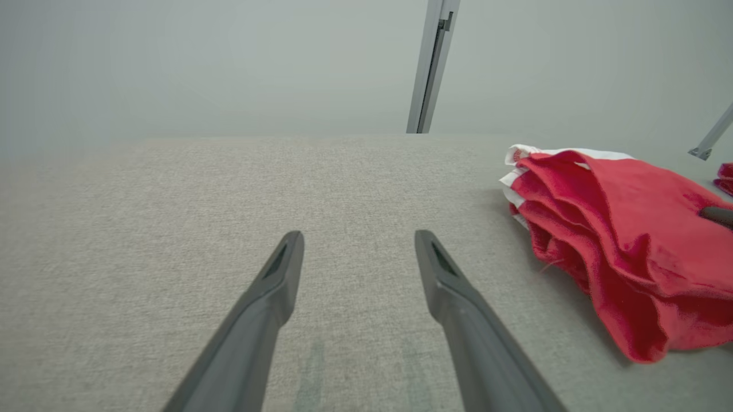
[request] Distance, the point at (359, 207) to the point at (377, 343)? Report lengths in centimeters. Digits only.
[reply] 11.9
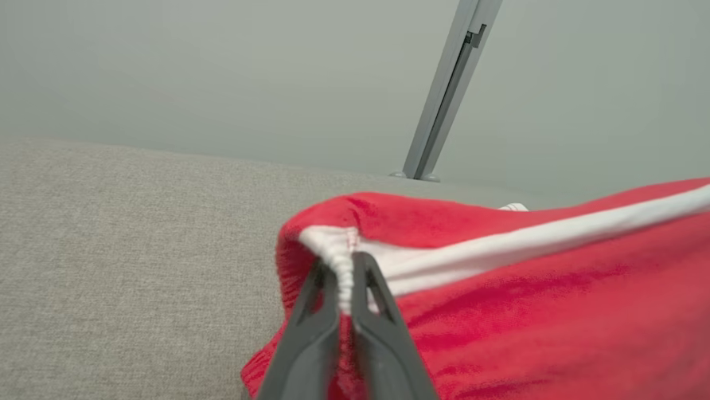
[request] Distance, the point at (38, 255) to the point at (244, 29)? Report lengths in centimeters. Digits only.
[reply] 43.6
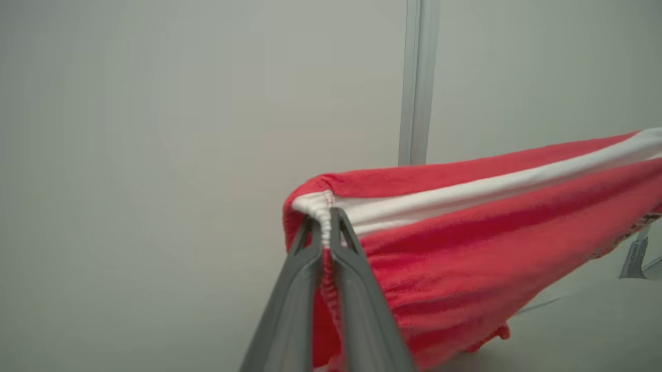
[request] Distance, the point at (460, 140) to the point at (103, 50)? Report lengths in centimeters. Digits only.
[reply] 62.9
